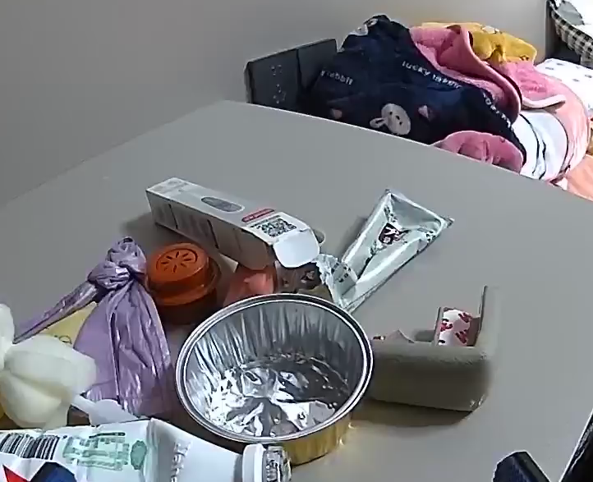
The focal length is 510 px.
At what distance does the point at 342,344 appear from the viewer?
22.4cm

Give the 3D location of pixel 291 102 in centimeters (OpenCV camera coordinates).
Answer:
(-0.6, -19.8, 70.0)

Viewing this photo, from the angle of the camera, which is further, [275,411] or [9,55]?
[9,55]

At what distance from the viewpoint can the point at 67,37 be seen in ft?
1.432

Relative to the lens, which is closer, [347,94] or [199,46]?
[199,46]

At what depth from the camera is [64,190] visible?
450 mm

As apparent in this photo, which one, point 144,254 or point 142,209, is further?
point 142,209

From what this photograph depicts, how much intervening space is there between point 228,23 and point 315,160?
0.868ft

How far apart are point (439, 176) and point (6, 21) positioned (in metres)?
0.412

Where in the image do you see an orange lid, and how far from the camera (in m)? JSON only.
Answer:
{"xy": [184, 274], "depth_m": 0.263}

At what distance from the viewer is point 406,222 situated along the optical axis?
327 mm

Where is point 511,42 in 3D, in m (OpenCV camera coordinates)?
(0.400, -0.388, 0.842)

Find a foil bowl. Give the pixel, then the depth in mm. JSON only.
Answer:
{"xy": [274, 373], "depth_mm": 235}

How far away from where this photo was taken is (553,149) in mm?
769

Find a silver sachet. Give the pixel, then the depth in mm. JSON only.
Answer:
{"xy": [389, 241], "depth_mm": 313}

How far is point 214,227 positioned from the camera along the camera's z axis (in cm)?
28.7

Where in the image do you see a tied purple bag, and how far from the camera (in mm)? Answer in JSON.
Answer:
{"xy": [126, 328], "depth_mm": 247}

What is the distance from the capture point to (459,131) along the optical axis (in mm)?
541

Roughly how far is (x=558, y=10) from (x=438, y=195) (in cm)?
157.5

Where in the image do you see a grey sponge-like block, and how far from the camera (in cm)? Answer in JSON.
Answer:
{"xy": [434, 381], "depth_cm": 20.3}

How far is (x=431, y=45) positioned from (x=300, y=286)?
532 mm

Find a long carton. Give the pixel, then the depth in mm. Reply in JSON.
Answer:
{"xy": [225, 221], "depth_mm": 273}

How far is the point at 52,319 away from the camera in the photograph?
26.7cm
